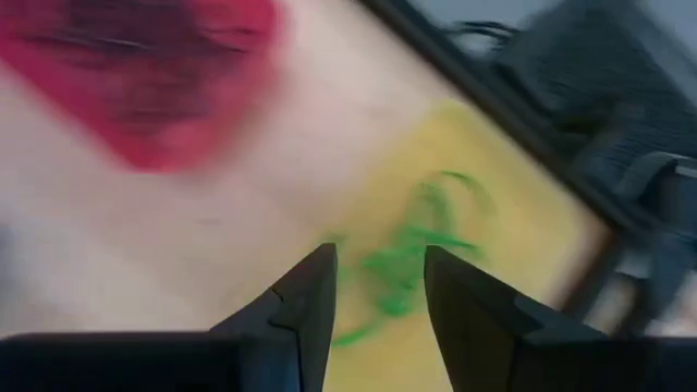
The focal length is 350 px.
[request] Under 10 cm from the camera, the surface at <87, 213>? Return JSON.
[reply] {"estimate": false}
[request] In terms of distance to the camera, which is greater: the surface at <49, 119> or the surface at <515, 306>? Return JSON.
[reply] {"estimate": "surface at <49, 119>"}
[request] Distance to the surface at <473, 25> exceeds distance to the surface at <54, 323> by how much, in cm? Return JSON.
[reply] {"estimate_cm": 4.7}
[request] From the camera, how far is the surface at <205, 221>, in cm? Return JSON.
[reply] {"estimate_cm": 25.3}
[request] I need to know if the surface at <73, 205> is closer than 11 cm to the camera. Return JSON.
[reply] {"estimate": false}
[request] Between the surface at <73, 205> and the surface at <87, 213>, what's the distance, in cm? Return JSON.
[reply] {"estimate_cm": 1.0}
